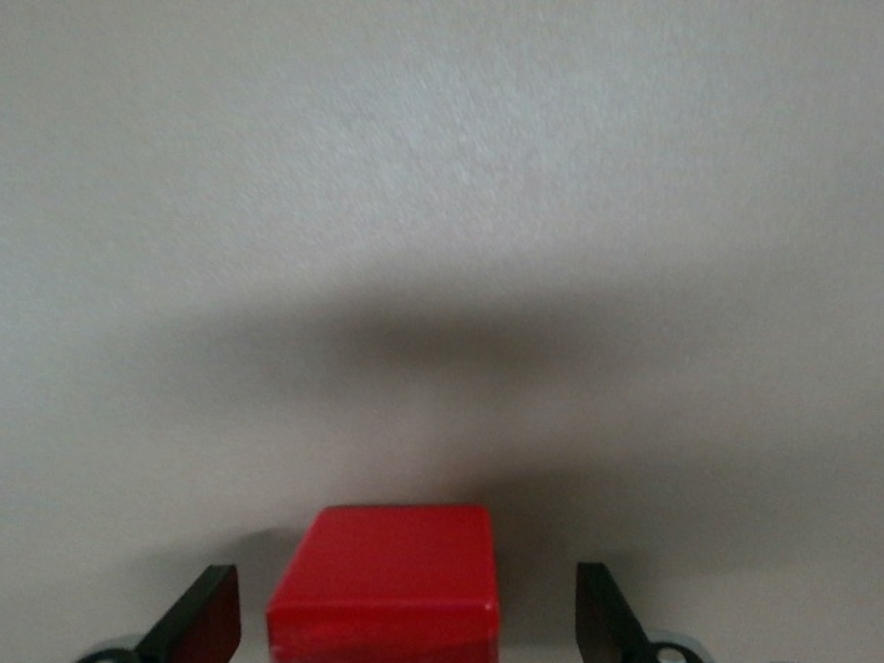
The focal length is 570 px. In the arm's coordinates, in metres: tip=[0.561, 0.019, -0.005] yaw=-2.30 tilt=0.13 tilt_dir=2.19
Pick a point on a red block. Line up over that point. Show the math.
Red block: at (384, 598)
Going straight down, the gripper lands at: (408, 577)
Offset right in the picture ≈ 0.000 m
Offset up in the picture ≈ 0.020 m (measured parallel to the ground, though from here the point appears below the landing spot)
Picture right, in the arm's axes = (cos(yaw), sin(yaw)) = (cos(-2.30), sin(-2.30)) = (-0.666, -0.746)
Picture up, in the arm's axes = (-sin(yaw), cos(yaw)) = (0.746, -0.666)
Move = offset right × picture right + offset up × picture up = 0.000 × (-0.666, -0.746) + 0.020 × (0.746, -0.666) = (0.015, -0.013) m
New position = tip + move = (0.561, 0.019) + (0.015, -0.013) = (0.576, 0.006) m
Length of the move = √(0.015² + (-0.013)²) = 0.01985 m
Lined up before moving (within 0.02 m)? 0.01985 < 0.02, so yes
